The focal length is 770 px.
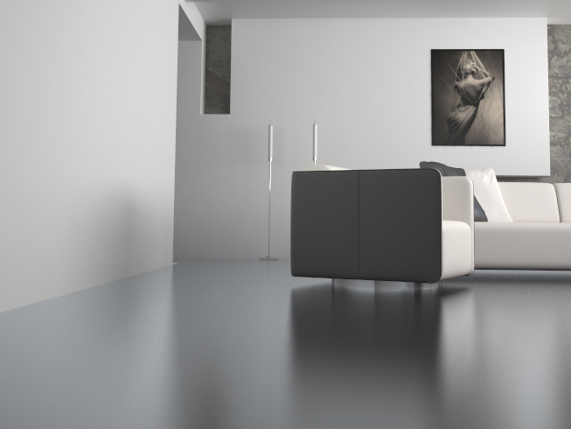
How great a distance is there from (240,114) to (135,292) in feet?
14.2

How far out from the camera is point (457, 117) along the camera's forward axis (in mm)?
7853

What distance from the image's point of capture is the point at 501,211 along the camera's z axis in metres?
5.88

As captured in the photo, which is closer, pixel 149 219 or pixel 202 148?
pixel 149 219

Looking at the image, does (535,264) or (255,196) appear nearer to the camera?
(535,264)

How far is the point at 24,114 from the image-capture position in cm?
313

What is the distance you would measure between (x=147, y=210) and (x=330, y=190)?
1661mm

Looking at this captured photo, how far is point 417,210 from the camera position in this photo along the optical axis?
4.17m

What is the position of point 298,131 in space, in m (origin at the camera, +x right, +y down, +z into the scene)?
(0.14, -0.86, 7.92)

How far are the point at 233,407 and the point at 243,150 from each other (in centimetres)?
653

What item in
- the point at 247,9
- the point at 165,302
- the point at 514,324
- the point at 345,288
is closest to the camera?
the point at 514,324

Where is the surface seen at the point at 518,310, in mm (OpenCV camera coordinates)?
(982, 399, 3305)

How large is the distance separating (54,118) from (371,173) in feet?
5.74

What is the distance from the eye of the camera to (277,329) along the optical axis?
2595mm

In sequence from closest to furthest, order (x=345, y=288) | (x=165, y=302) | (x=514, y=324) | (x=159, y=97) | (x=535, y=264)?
1. (x=514, y=324)
2. (x=165, y=302)
3. (x=345, y=288)
4. (x=535, y=264)
5. (x=159, y=97)

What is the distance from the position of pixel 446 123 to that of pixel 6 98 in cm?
565

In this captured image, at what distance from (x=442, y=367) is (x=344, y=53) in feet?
20.7

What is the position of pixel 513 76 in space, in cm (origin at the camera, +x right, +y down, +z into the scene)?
(234, -141, 784)

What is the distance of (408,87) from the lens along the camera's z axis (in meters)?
7.88

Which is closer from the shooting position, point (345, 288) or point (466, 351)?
point (466, 351)

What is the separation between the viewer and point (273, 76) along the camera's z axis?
313 inches

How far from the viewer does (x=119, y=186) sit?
4693 mm

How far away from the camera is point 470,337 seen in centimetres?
248
